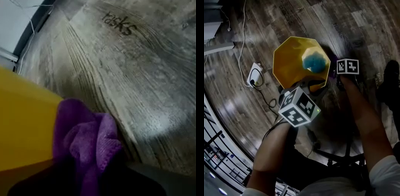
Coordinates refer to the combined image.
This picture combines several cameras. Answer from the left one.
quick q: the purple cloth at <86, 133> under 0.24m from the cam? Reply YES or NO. YES.
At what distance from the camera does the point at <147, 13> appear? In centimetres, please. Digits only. 13.6
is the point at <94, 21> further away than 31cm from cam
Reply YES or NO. NO.
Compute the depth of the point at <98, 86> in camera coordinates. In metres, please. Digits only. 0.155
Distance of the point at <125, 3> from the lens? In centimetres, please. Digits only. 17.5
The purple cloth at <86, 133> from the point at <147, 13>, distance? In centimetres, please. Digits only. 18.0
